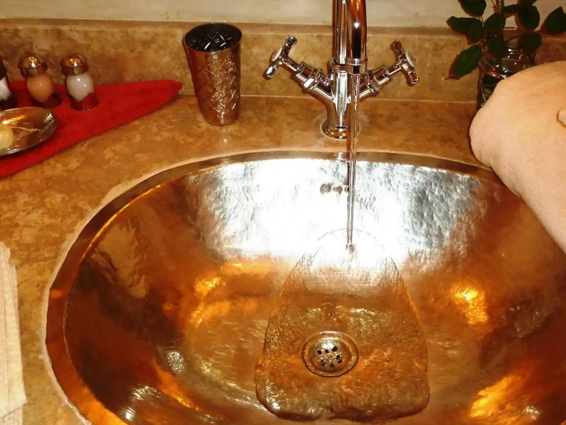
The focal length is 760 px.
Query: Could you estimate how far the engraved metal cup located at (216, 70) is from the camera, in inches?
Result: about 29.6 inches
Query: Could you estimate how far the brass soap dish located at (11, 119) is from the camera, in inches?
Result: about 30.7 inches
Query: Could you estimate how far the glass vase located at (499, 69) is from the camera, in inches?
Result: about 29.5 inches
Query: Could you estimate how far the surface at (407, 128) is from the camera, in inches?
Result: about 31.8 inches
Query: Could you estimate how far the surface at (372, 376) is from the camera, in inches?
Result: about 28.1 inches
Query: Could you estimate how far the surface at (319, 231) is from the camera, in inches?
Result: about 31.6 inches
